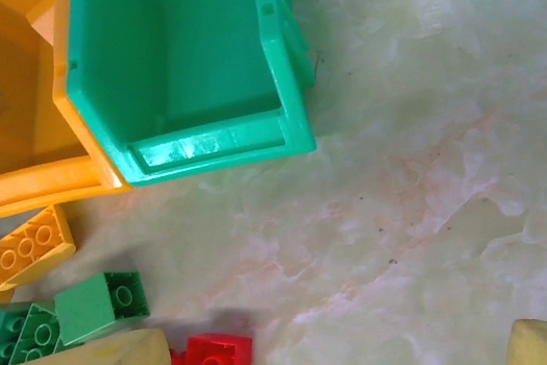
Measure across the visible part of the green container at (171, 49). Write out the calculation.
Actual size ~ 13.4 cm
Edge pixels: (66, 60), (311, 60)
Size in the image = 311 - 66 = 245 px
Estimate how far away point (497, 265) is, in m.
0.219
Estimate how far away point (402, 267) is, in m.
0.231
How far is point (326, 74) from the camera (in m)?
0.268
